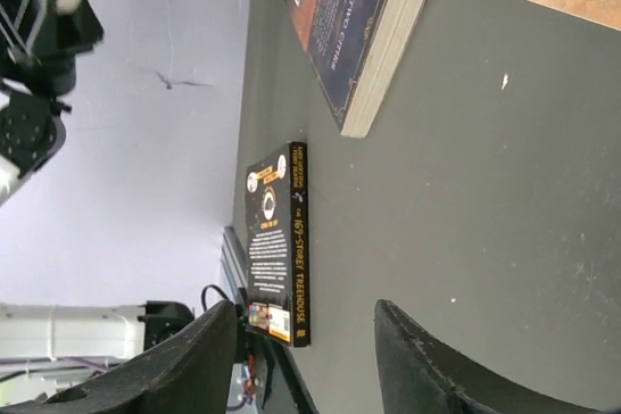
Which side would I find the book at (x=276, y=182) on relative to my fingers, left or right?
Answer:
For the book at (x=276, y=182), it's left.
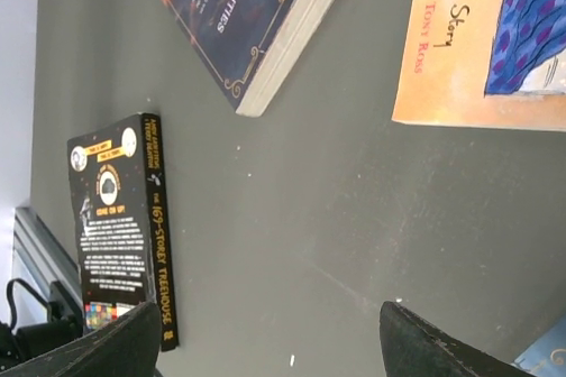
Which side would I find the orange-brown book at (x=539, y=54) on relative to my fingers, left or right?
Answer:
For the orange-brown book at (x=539, y=54), it's right.
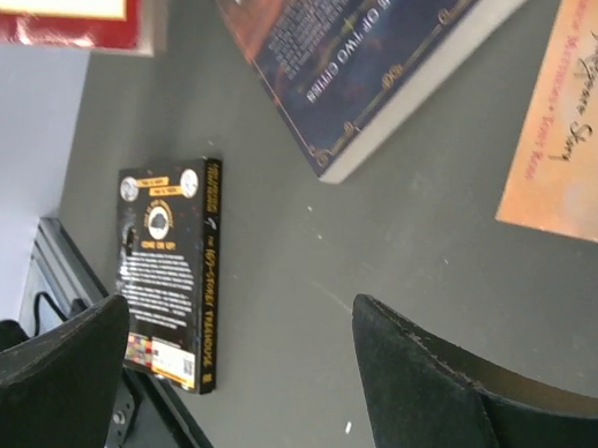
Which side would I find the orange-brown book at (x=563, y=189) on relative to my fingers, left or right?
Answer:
For the orange-brown book at (x=563, y=189), it's right.
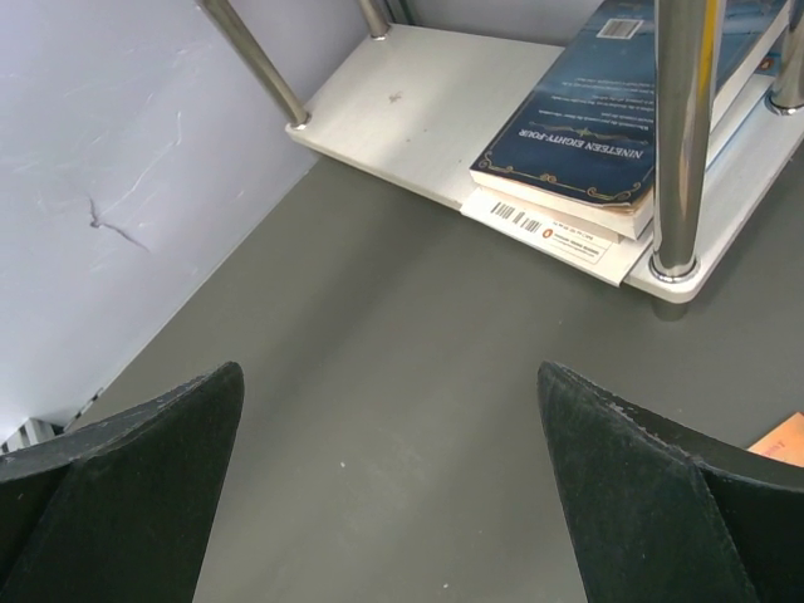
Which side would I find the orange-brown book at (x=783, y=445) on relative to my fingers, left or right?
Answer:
For the orange-brown book at (x=783, y=445), it's right.
